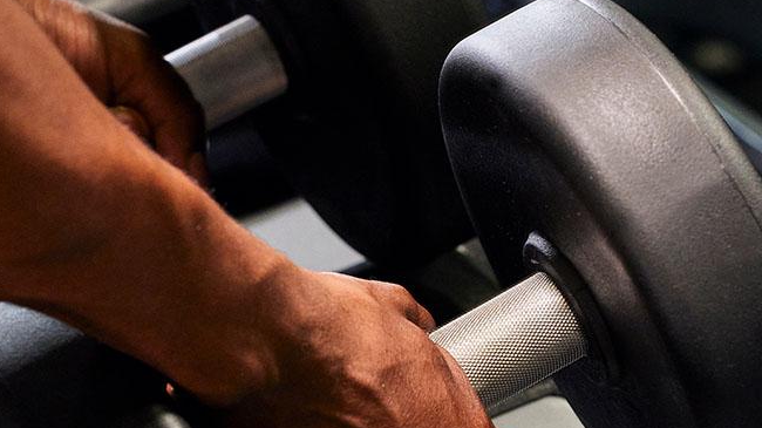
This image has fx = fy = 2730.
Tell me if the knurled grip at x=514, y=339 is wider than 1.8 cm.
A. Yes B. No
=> A.
